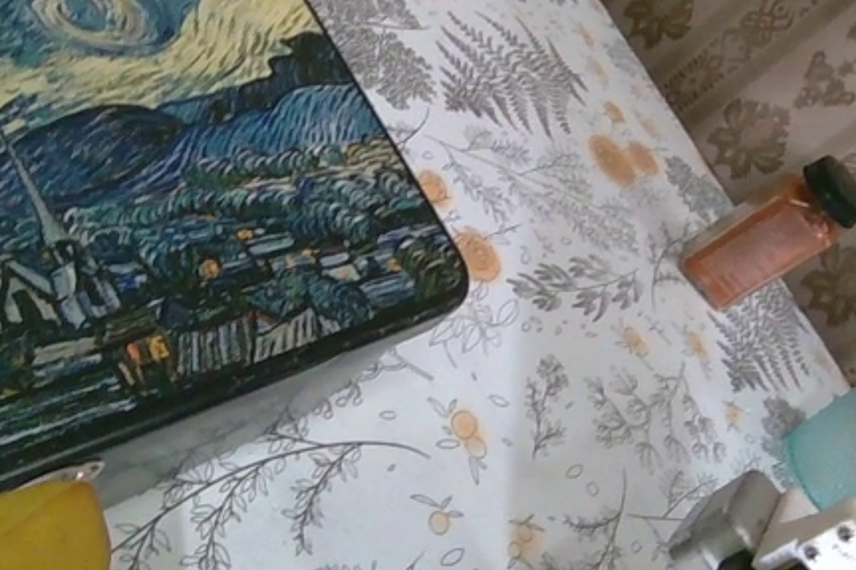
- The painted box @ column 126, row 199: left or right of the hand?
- Left, judging by the image.
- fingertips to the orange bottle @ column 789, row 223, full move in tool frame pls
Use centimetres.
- Move 17.5 cm to the right, 11.6 cm down and 32.7 cm forward.
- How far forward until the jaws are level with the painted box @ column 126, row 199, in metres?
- About 0.080 m, forward only.
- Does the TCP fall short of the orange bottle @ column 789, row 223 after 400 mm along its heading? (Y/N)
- N.
